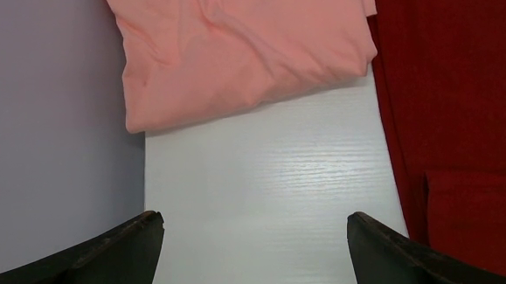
The forward distance from the fingertips along the approach axis to the red cloth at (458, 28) is 7.8 in.
In the photo, the red cloth is found to the right of the gripper.
